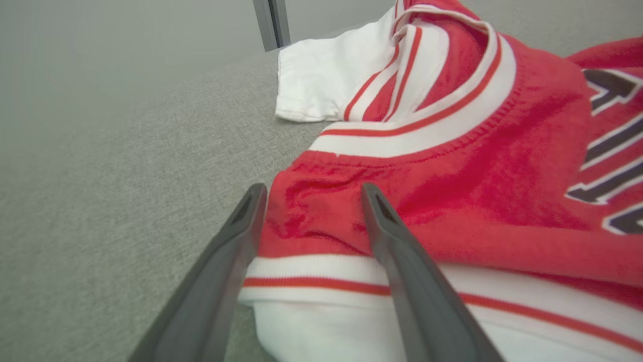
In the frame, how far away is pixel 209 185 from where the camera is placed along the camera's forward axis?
5.05 inches

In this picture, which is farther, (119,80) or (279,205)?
(119,80)

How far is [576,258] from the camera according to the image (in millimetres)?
79

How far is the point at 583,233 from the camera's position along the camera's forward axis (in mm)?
82

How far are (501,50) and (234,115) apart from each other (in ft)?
0.526

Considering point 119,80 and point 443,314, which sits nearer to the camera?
point 443,314

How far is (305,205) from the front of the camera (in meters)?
0.108

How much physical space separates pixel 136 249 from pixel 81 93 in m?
0.502

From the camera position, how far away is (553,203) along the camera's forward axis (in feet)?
0.313

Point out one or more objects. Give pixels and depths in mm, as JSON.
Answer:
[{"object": "garment", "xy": [452, 166], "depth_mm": 106}]

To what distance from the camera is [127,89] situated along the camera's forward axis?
45.0cm

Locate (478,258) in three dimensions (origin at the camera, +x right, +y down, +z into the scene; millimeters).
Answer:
(55, 30, 86)

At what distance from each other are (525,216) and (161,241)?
155 mm

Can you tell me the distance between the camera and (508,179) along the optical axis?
103 mm

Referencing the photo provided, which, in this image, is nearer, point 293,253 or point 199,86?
point 293,253

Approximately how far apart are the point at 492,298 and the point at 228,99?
0.632 feet

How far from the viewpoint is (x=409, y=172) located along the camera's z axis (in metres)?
0.108

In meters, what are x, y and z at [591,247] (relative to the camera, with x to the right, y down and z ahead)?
(0.091, 0.024, 0.078)
